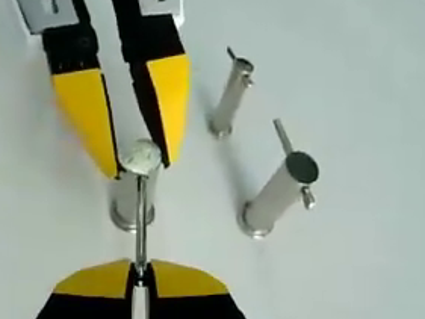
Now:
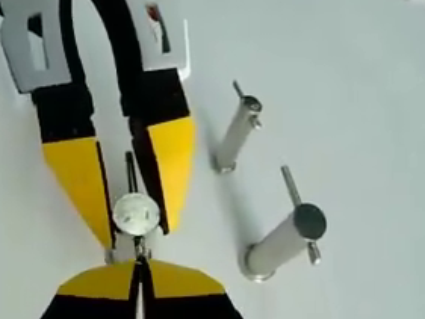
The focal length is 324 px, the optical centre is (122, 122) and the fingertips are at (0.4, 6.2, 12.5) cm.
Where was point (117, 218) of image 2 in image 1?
[121, 158]
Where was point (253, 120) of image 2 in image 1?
[245, 79]
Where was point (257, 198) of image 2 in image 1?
[252, 157]
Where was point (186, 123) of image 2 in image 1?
[182, 61]
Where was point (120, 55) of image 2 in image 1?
[120, 9]
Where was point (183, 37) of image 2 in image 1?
out of view
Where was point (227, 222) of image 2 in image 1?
[225, 184]
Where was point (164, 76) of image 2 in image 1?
[160, 20]
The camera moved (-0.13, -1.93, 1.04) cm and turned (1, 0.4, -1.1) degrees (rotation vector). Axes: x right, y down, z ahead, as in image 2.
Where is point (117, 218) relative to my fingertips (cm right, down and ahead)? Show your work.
In image 1: (121, 158)
Lens distortion: small
Without the rotation = (121, 158) rotated by (-1, -0.4, 1.1) degrees = (118, 164)
Shift in y = 164 − 218 = -54 px
Pixels from centre = 164 − 122 = 42 px
Depth = (focal length × move down − pixels from centre × move ahead) / shift = (324 × (-1.93) − 42 × 1.04) / (-54) = (-625.32 − 43.68) / (-54) = -669 / (-54) = 12.4 cm
Right of the camera = (x − centre x) × depth / focal length = (117 − 122) × 12.4 / 324 = -0.2 cm
Down from the camera = (y − centre y) × depth / focal length = (218 − 122) × 12.4 / 324 = 3.7 cm
Offset = (right, down, depth) − fingertips = (-0.2, 3.7, 12.4) − (0.4, 6.2, 12.5) = (-0.6, -2.5, -0.1) cm
Between the fingers? no
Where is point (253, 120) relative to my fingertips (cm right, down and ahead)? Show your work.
In image 1: (245, 79)
Lens distortion: small
Without the rotation = (245, 79) rotated by (-1, -0.4, 1.1) degrees = (243, 87)
Shift in y = 87 − 120 = -33 px
Pixels from centre = 87 − 122 = -35 px
Depth = (focal length × move down − pixels from centre × move ahead) / shift = (324 × (-1.93) − (-35) × 1.04) / (-33) = (-625.32 − (-36.4)) / (-33) = -588.92 / (-33) = 17.8 cm
Right of the camera ≈ 7.6 cm
Down from the camera ≈ -0.1 cm
Offset = (right, down, depth) − fingertips = (7.6, -0.1, 17.8) − (0.4, 6.2, 12.5) = (7.2, -6.3, 5.3) cm
Between the fingers? no
